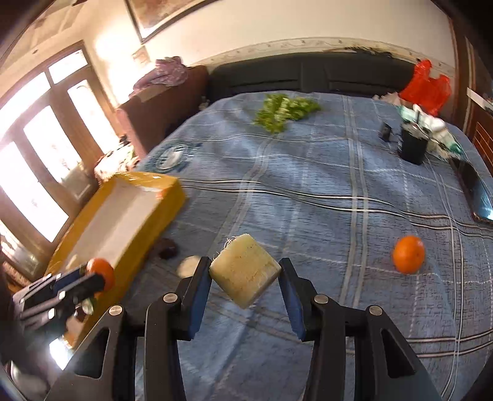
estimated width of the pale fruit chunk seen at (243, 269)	3.3 centimeters
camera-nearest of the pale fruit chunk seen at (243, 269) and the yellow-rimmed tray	the pale fruit chunk
